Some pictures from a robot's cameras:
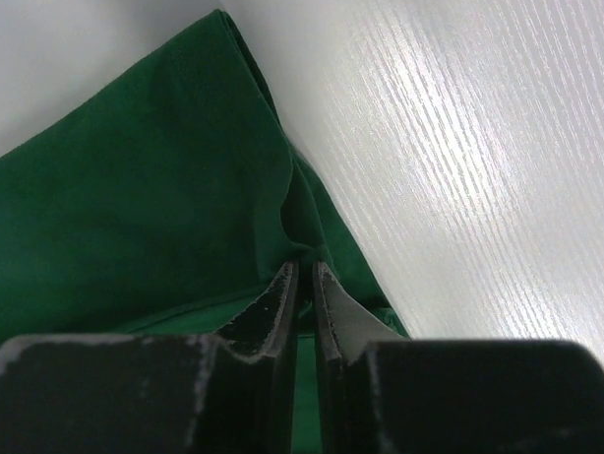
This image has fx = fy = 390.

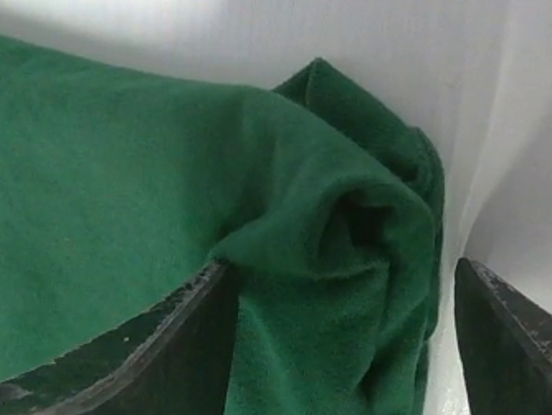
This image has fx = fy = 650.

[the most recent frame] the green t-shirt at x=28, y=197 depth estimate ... 19.9 centimeters.
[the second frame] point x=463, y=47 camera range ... 14.1 centimeters.
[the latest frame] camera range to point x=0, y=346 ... 22.7 centimeters.
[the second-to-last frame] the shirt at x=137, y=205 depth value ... 17.5 centimeters.
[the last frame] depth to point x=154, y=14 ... 18.7 centimeters.
